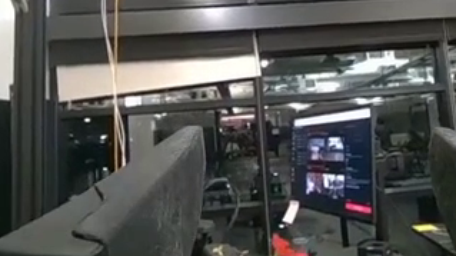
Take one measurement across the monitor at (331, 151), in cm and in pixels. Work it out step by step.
Real size ~ 30.0 cm
Endpoints: (331, 113), (333, 213)
Size in pixels = sqrt((333 - 331)**2 + (213 - 113)**2) = 100 px
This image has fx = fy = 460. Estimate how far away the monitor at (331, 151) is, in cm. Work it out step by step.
Distance from the camera = focal length * real size / size in pixels = 460 * 30.0 / 100 = 138.0 cm
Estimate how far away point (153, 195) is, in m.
0.072
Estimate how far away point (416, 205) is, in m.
3.500
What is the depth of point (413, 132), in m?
3.705
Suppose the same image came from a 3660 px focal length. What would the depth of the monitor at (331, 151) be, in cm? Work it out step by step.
Distance from the camera = focal length * real size / size in pixels = 3660 * 30.0 / 100 = 1098.0 cm
